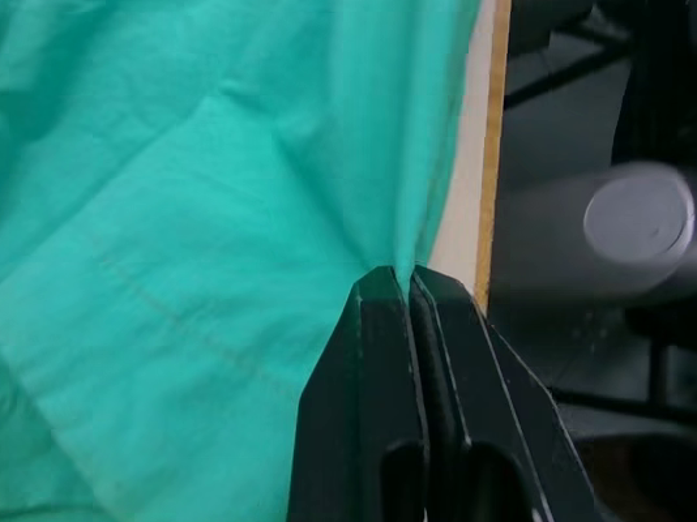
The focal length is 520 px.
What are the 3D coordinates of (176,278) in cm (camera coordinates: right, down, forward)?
(-3.6, 0.4, 10.9)

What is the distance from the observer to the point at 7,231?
0.381 feet

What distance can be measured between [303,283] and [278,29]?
0.204 ft

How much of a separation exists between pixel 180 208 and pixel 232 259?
0.057 feet

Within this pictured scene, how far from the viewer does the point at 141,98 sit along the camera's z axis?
4.91 inches

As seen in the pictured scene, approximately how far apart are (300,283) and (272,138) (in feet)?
0.119

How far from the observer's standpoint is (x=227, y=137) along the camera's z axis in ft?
0.398

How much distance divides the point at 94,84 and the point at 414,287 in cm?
9.8

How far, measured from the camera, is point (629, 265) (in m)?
0.300

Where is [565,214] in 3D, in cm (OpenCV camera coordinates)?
(13.5, -2.9, 32.0)

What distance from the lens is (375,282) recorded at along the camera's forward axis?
3.31 inches

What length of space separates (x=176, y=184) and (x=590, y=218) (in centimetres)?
26.5

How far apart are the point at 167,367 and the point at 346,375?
0.049 metres

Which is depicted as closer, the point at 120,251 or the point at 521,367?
the point at 521,367

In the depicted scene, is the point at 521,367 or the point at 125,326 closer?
the point at 521,367

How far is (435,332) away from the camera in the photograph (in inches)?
2.86

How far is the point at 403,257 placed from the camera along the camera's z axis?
0.298ft

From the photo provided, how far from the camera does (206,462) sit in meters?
0.097

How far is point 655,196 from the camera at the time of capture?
11.48 inches

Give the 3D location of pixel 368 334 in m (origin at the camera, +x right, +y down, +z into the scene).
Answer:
(0.003, 0.010, 0.071)
